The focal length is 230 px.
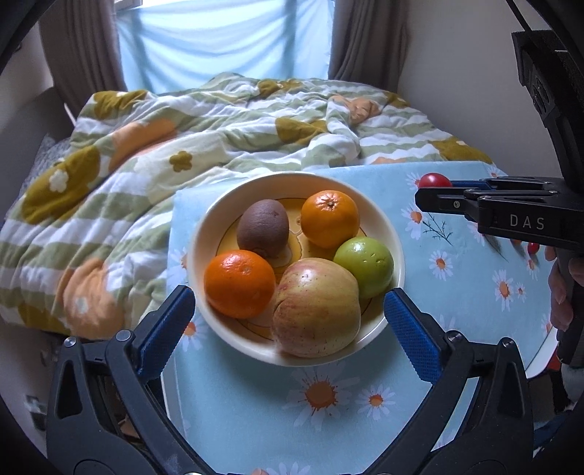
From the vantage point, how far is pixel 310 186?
0.257m

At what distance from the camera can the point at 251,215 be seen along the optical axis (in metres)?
0.208

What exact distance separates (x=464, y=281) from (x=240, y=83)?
3.664ft

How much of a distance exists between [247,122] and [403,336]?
2.349 feet

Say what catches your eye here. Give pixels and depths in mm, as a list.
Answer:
- brown kiwi [262, 227]: 199 mm
- tomato [434, 180]: 152 mm
- green fruit [365, 264]: 164 mm
- cream bowl [204, 234]: 207 mm
- yellow-red apple [316, 307]: 122 mm

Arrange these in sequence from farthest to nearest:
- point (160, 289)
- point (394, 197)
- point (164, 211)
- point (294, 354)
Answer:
point (164, 211)
point (160, 289)
point (394, 197)
point (294, 354)

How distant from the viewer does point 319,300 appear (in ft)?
0.407

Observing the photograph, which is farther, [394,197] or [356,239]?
[394,197]

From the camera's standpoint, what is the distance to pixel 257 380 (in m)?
0.154

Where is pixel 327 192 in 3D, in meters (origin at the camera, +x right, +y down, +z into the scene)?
(0.035, -0.030, 0.212)

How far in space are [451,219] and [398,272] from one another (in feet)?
0.566

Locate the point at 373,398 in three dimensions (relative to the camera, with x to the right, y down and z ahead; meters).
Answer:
(0.074, 0.154, 0.143)

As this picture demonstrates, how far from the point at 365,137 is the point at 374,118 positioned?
16.3 cm

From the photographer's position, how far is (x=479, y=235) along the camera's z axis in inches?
10.05

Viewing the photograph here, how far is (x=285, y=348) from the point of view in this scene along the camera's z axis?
132 mm

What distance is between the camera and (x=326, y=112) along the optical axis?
737 millimetres

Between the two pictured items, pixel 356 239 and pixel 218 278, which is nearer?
pixel 218 278

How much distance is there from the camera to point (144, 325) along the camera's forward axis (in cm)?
7.0
